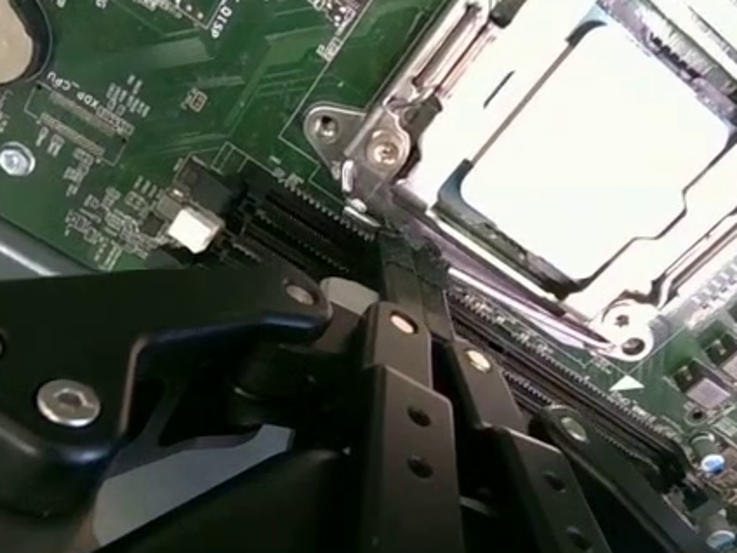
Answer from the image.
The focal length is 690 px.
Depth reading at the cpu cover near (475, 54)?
5.3 in.

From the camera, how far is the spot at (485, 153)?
5.6 in.

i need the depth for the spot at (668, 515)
4.1 in.

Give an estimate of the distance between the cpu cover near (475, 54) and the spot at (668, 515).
3.5 in.

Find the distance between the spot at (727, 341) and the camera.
6.8 in.

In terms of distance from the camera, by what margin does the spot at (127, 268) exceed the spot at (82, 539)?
3.8 in.

